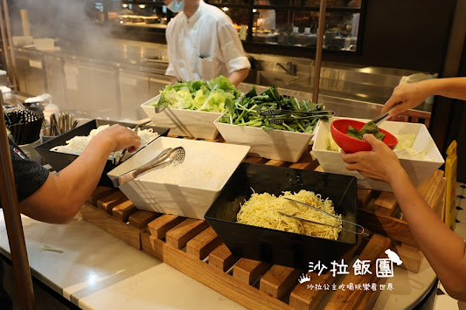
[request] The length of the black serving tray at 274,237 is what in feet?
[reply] About 1.1 ft, I think.
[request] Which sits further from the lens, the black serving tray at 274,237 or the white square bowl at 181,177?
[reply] The white square bowl is the more distant one.
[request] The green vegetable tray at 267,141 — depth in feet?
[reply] Approximately 4.8 ft.
